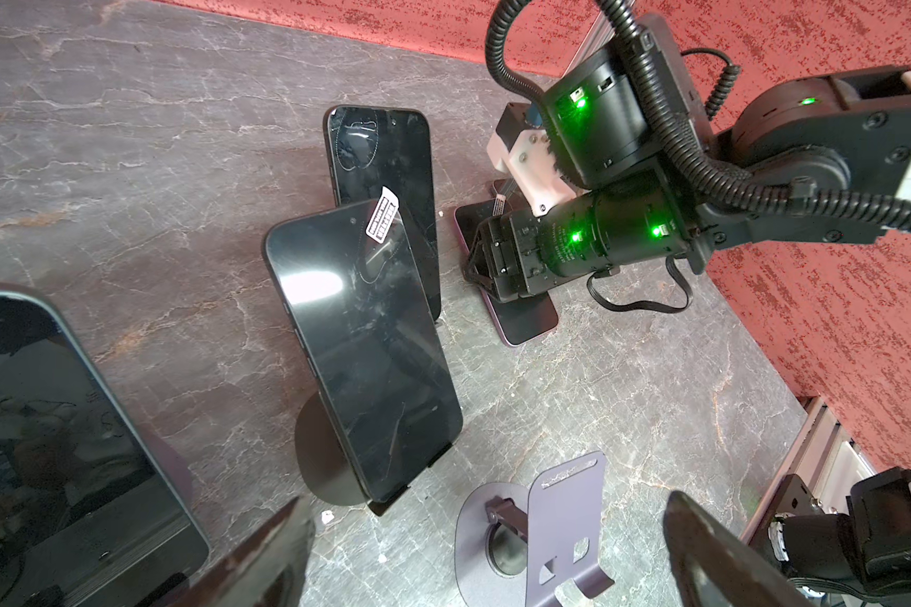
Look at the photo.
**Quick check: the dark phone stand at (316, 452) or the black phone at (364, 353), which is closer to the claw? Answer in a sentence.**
That would be the black phone.

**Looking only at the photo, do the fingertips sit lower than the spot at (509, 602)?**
No.

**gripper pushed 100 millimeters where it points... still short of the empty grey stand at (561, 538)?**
no

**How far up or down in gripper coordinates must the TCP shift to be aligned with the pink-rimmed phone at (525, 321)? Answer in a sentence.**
Move the gripper 88 millimeters down.

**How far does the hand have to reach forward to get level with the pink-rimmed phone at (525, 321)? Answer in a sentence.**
It's 267 millimeters.

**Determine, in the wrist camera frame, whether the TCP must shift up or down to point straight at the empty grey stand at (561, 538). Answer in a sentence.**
Go down.

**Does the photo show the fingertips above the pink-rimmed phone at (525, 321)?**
No.

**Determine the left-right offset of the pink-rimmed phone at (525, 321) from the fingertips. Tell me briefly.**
43 millimeters to the right, roughly.

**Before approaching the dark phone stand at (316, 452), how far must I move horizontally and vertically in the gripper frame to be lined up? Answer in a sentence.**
It's 114 millimeters to the left and 98 millimeters down.

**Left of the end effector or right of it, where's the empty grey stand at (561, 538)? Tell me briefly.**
Right, as far as I can tell.

